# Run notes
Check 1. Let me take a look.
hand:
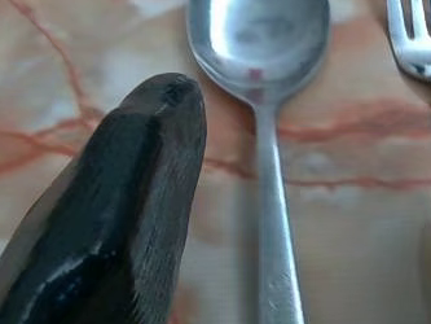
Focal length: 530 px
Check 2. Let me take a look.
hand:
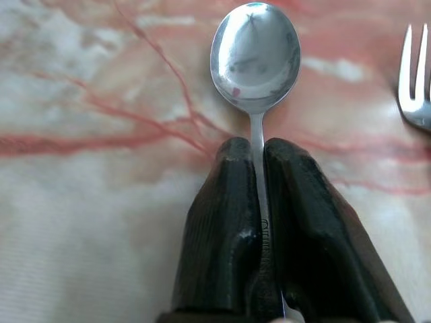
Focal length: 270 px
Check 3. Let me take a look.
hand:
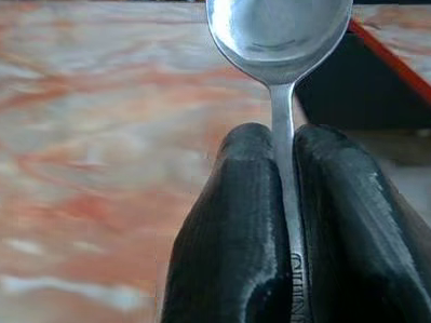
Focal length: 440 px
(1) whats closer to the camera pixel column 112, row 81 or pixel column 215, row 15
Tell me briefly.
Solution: The nearer one is pixel column 215, row 15.
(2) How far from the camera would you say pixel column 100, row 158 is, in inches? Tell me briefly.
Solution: The depth is 12.2 inches.
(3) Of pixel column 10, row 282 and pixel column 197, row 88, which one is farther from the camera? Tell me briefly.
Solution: It's pixel column 197, row 88.
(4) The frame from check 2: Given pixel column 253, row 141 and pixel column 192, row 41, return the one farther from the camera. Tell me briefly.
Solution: Pixel column 192, row 41 is more distant.
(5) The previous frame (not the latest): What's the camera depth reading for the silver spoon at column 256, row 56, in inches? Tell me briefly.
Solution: The depth is 4.7 inches.
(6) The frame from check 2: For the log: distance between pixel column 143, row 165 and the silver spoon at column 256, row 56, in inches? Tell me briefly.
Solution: Around 2.7 inches, point to point.
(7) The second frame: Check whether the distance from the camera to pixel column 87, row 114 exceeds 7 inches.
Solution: no
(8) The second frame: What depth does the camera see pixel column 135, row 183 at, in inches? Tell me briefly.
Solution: Estimated at 4.3 inches.
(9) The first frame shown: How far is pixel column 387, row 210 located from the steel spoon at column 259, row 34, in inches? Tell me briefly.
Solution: They're about 2.3 inches apart.
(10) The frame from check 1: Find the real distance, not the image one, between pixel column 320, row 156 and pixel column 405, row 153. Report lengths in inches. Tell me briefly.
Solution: Approximately 0.8 inches.
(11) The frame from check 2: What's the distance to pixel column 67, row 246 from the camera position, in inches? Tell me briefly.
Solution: About 3.9 inches from the camera.
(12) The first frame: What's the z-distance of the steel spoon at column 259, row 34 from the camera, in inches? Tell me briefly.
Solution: The steel spoon at column 259, row 34 sits about 5.4 inches away.
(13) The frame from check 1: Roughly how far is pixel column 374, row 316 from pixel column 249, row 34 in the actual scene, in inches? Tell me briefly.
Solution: They're about 3.1 inches apart.
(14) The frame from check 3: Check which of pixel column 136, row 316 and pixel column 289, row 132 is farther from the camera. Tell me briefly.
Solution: Pixel column 136, row 316 lies farther out.
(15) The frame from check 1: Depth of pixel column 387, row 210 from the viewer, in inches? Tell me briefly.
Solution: Around 4.4 inches.
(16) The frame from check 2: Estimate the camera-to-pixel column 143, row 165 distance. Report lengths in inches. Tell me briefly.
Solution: Approximately 4.5 inches.
